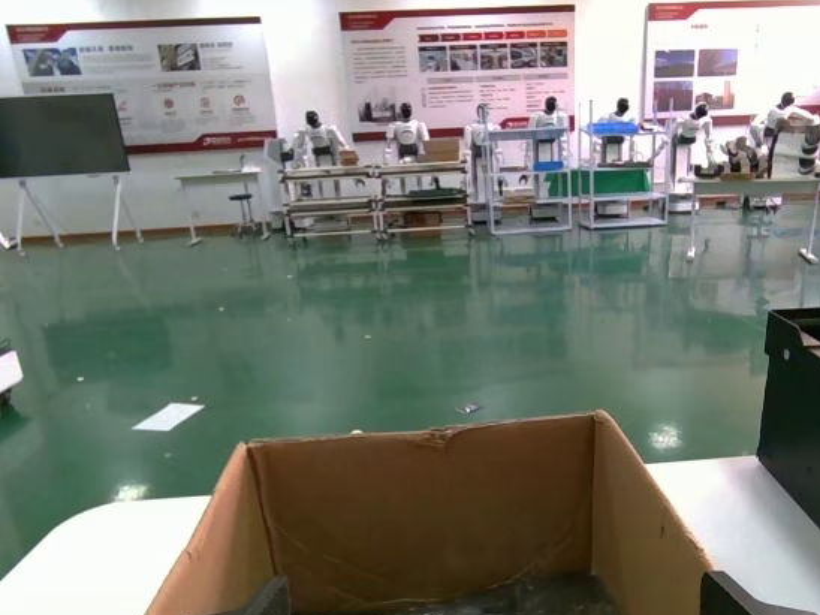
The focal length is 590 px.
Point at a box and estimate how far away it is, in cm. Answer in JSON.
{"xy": [374, 519], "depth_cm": 40.1}
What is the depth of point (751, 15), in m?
5.99
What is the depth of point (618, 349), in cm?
296.3
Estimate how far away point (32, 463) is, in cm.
212.4
